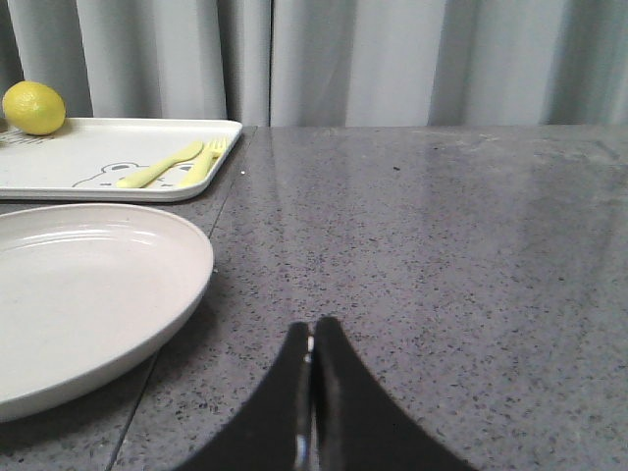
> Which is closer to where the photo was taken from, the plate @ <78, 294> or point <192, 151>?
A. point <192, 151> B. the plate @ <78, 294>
B
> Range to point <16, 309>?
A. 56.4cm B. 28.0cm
B
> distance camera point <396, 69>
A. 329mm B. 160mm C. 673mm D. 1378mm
C
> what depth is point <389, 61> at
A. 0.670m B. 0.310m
A
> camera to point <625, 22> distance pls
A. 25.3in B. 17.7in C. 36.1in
A
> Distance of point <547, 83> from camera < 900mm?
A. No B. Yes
B
